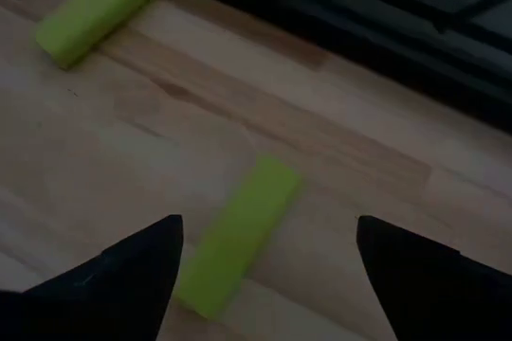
> Estimate the gripper-frame move that brings the fingertips to the yellow-green block at (240, 235). Give it in centimeters. Answer in a sentence.
Getting the fingertips onto the yellow-green block at (240, 235) requires moving 1.2 centimeters left, 1.8 centimeters down and 2.2 centimeters forward.
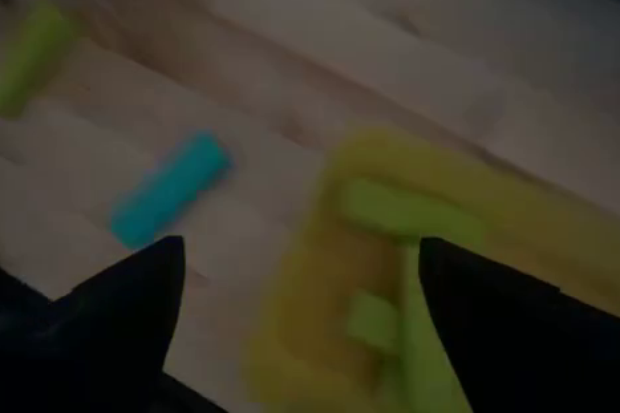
> Estimate the gripper-frame move that brings the fingertips to the yellow tray at (274, 320). Give it in centimeters. Answer in a sentence.
Getting the fingertips onto the yellow tray at (274, 320) requires moving 0.5 centimeters left, 10.3 centimeters down and 10.0 centimeters forward.
